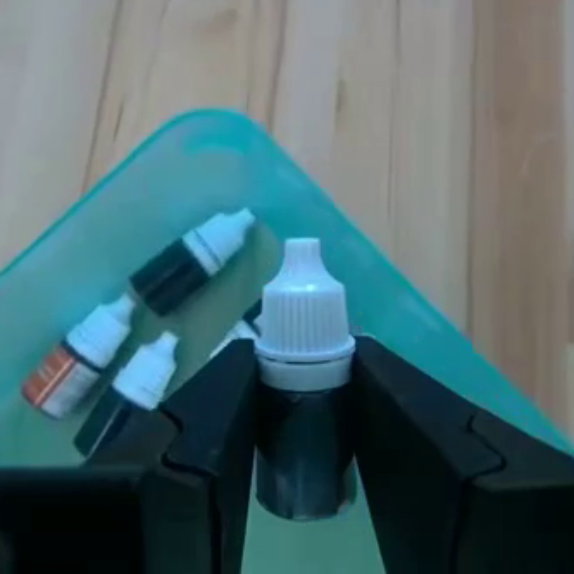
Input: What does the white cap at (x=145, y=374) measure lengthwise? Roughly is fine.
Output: 25 millimeters.
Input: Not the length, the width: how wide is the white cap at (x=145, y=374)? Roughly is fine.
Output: 14 millimeters.
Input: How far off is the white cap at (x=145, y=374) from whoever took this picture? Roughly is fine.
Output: 186 millimeters.
